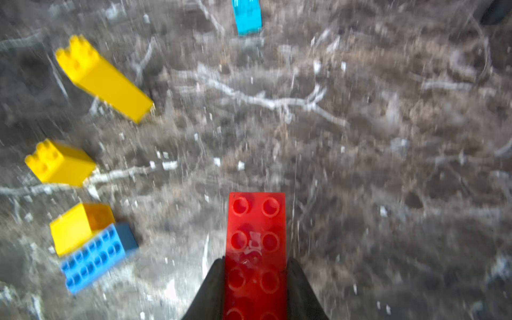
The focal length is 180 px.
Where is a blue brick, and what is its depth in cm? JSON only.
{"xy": [112, 243], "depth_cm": 18.0}
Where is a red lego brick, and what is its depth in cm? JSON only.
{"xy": [255, 290], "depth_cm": 8.4}
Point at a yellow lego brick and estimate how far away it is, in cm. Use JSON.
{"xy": [91, 72], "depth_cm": 16.3}
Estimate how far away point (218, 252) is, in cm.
18.6
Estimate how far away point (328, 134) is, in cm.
19.9
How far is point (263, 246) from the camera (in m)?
0.09
